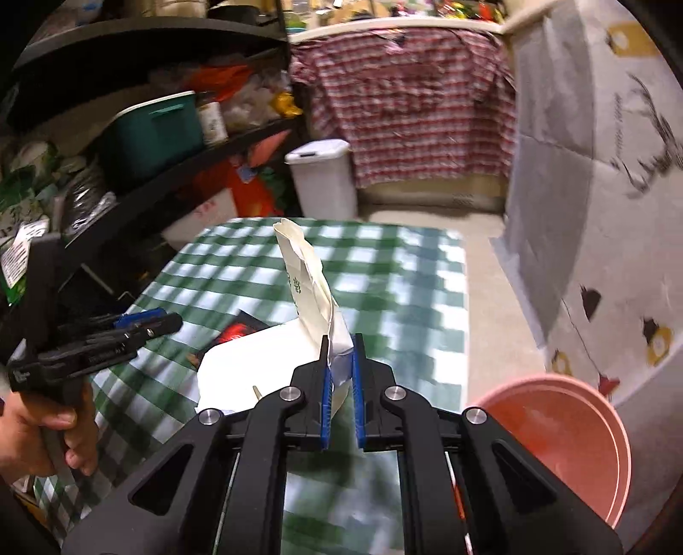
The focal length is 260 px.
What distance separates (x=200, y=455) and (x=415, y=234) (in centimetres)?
37.1

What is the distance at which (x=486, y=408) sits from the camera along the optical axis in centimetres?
20.8

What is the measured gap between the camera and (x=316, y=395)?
3.12 inches

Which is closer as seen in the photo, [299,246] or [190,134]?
[299,246]

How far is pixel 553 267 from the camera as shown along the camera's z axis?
1.501 feet

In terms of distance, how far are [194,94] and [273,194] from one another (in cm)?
51.8

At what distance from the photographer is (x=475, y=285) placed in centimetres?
70.9

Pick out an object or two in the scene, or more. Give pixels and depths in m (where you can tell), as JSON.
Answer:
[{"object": "pink plastic basin", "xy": [568, 440]}, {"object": "white lidded bin", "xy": [322, 177], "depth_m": 0.829}]

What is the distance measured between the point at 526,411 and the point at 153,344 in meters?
0.463

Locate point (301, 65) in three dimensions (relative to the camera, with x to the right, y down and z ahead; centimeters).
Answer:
(-14.7, -79.0, 72.1)

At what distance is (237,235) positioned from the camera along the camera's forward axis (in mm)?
450

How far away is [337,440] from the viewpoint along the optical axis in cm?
17.0

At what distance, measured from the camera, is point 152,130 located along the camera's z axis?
0.351 metres

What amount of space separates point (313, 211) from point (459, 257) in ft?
2.293

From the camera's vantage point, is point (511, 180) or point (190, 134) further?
point (511, 180)

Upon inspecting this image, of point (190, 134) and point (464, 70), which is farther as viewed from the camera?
point (464, 70)

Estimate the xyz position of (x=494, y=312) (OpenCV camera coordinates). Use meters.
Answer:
(0.411, 0.088, 0.618)

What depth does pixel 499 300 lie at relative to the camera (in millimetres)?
644
